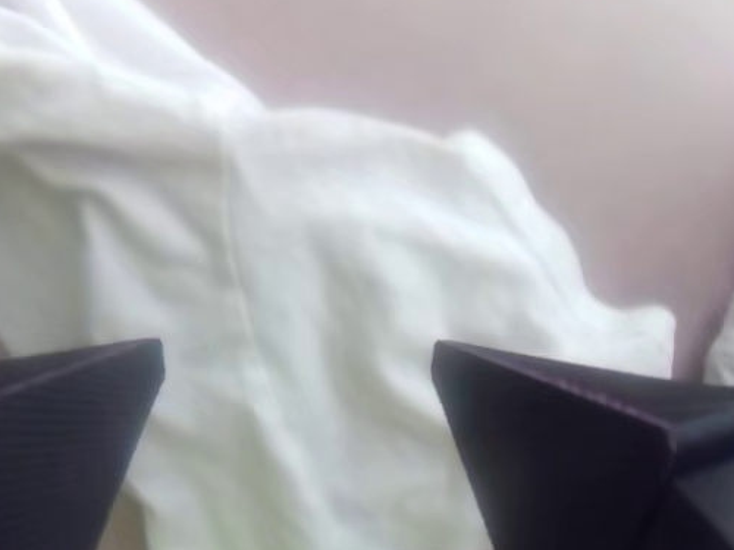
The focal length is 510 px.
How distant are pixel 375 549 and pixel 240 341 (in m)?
0.105

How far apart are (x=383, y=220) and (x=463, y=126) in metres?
0.064

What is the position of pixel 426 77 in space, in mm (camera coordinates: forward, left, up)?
(177, -23, 73)

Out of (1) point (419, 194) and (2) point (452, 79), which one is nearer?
(1) point (419, 194)

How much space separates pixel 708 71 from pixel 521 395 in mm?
212

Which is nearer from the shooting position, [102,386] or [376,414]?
[102,386]

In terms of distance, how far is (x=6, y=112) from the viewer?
0.108 meters

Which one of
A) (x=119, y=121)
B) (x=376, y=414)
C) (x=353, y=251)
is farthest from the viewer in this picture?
(x=376, y=414)

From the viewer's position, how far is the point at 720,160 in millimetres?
197

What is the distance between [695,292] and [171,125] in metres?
0.233

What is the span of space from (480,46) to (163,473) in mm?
195

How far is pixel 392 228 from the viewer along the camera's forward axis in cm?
14.3

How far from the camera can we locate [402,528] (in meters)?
0.181

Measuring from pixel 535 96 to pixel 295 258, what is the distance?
0.117m

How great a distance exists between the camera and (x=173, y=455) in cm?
15.5

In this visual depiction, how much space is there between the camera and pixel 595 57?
0.182 meters

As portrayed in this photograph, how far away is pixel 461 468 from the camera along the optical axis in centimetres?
17.8

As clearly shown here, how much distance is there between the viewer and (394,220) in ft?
0.471

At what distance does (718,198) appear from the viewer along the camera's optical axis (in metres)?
0.200

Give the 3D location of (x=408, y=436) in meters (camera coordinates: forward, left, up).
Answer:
(0.169, -0.015, -0.056)

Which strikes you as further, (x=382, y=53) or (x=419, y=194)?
(x=382, y=53)

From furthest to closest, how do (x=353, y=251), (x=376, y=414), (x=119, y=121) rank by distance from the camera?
(x=376, y=414) > (x=353, y=251) > (x=119, y=121)

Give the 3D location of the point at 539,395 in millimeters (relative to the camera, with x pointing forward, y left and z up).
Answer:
(74, -27, -19)
